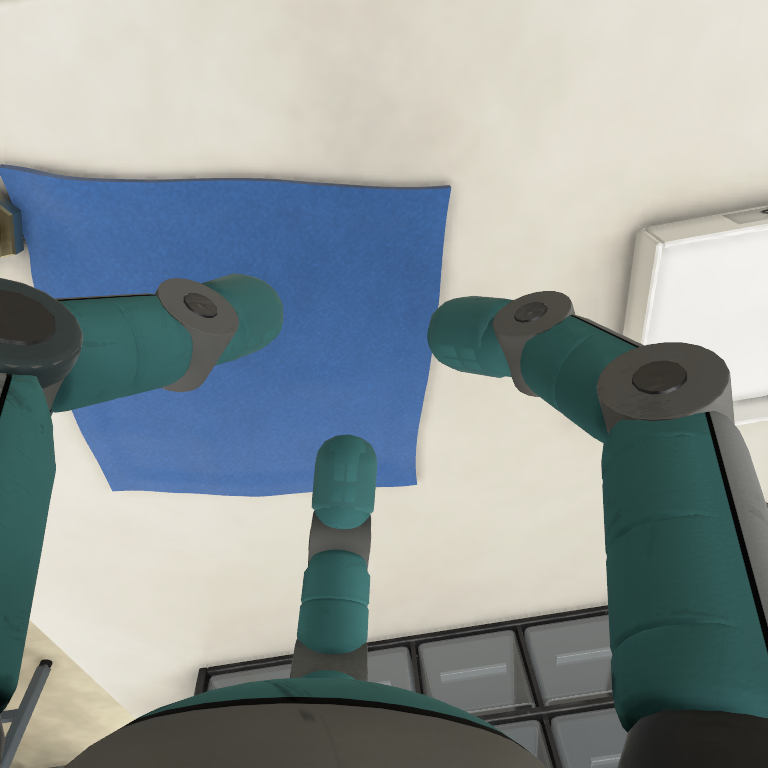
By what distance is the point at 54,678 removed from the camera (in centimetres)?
212.0

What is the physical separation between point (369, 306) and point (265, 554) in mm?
223

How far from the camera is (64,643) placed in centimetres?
44.6

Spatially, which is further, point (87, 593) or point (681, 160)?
point (87, 593)

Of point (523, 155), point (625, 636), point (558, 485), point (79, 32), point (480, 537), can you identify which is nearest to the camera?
point (625, 636)

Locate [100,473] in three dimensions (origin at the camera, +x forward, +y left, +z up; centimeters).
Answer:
(33.4, 18.1, -5.7)

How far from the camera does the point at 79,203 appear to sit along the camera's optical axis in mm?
230

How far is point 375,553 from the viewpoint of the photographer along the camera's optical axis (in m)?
0.404

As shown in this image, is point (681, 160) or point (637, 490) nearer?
point (637, 490)

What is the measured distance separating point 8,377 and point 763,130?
303mm

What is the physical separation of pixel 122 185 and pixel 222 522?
0.233m

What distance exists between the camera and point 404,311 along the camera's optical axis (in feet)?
0.907

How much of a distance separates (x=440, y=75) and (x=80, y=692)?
2.767 metres

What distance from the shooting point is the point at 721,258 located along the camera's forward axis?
0.895ft

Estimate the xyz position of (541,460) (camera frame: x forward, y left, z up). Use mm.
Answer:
(356, -107, -52)

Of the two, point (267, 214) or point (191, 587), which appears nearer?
point (267, 214)

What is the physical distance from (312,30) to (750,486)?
0.216m

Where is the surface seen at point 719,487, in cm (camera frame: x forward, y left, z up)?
(7.4, -4.8, -1.5)

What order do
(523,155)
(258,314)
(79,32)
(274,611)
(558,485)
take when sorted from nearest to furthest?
(258,314), (79,32), (523,155), (558,485), (274,611)

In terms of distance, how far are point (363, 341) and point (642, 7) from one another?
187mm

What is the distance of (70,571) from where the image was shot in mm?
390

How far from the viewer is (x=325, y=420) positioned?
0.317 m

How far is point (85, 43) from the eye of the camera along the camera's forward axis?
0.662ft
